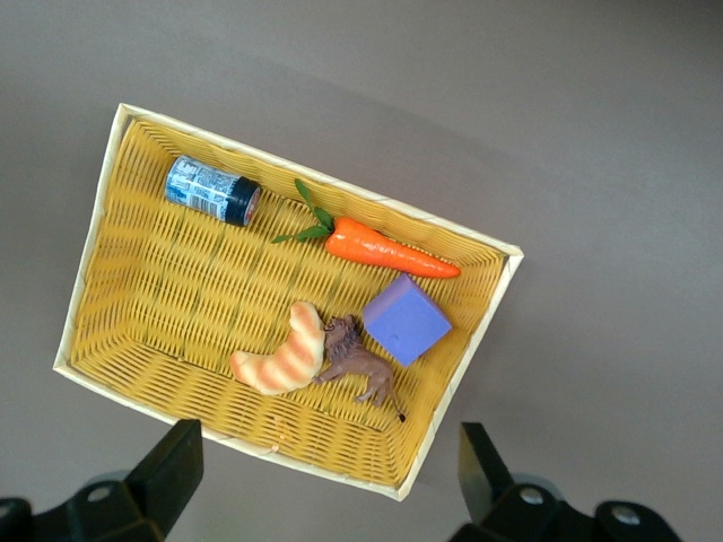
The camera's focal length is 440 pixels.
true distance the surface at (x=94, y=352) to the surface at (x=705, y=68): 69.8 centimetres
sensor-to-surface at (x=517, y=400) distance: 50.7 centimetres
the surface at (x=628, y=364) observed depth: 49.8 centimetres
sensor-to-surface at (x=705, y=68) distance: 43.6 centimetres
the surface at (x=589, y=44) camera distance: 43.3 centimetres
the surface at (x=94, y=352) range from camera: 46.6 centimetres
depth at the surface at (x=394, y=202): 39.8 centimetres
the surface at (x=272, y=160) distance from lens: 39.3 centimetres
